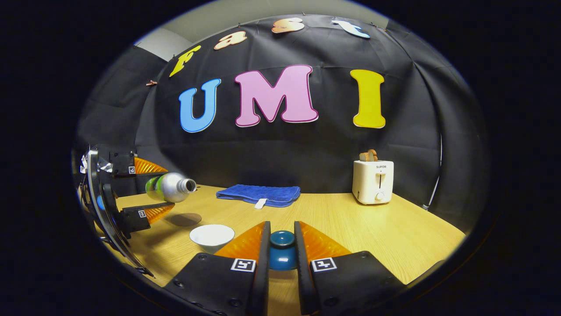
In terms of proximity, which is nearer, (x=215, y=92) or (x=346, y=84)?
(x=346, y=84)

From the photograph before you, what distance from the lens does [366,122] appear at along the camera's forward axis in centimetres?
48.7

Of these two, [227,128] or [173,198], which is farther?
[227,128]

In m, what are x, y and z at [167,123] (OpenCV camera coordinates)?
(-0.837, -0.314, 0.745)

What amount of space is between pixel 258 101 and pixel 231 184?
52.1 cm

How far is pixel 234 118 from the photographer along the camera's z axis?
642 mm

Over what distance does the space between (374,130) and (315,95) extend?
0.30 meters

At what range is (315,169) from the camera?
1.996ft

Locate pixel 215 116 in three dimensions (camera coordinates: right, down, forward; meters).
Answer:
(-0.355, -0.278, 0.661)

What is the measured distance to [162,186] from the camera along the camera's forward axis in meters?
0.20

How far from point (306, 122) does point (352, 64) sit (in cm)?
40.4

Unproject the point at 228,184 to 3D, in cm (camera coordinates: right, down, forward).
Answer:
(-29.9, 14.4, 74.6)

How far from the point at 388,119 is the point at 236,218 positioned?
0.72 m

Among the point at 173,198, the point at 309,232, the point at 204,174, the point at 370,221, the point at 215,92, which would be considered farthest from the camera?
the point at 204,174

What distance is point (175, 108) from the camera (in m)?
0.70

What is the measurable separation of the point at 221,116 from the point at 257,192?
0.47 m

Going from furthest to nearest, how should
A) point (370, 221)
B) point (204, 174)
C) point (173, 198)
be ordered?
point (204, 174)
point (370, 221)
point (173, 198)

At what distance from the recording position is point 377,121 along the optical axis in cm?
46.9

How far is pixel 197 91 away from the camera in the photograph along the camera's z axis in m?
0.64

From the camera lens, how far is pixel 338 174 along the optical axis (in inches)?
23.07

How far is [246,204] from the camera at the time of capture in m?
0.51

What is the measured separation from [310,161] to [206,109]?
0.64 meters

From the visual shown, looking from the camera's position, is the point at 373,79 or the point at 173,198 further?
the point at 373,79
